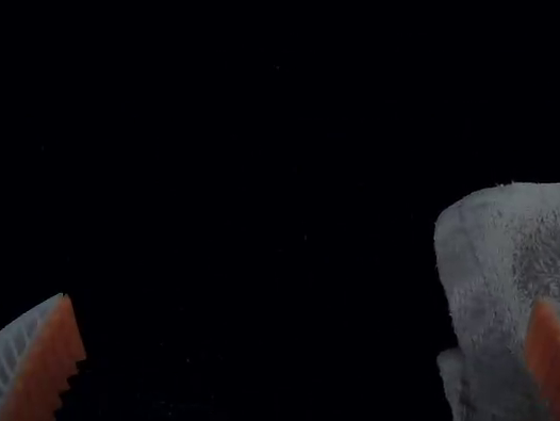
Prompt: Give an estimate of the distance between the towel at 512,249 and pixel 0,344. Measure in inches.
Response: approx. 4.9 inches

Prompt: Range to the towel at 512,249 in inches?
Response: approx. 5.6 inches

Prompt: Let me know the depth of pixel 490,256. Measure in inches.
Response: approx. 5.5 inches

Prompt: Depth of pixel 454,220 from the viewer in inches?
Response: approx. 5.8 inches

